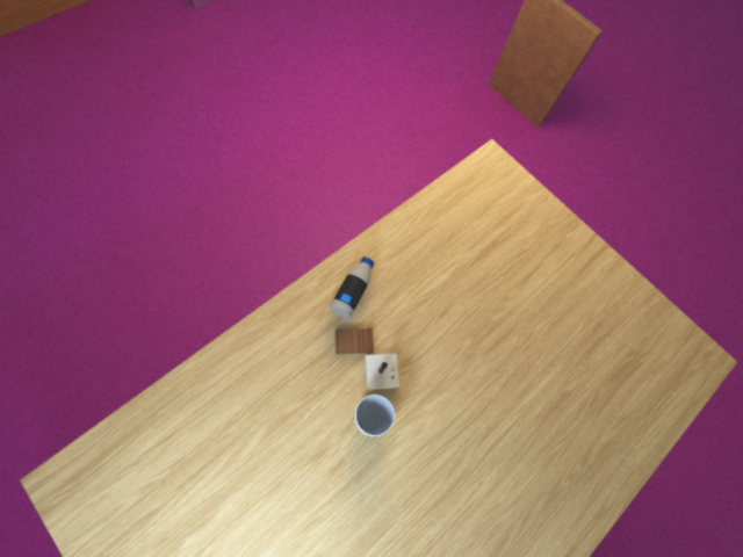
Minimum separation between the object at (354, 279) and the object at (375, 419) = 17 centimeters
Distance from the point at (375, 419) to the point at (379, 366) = 10 centimeters
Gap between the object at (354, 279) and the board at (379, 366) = 8 centimeters
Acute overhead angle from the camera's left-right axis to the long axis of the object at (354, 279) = 63°
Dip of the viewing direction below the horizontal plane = 67°
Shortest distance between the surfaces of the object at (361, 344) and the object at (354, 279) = 2 centimeters
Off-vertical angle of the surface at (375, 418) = 88°
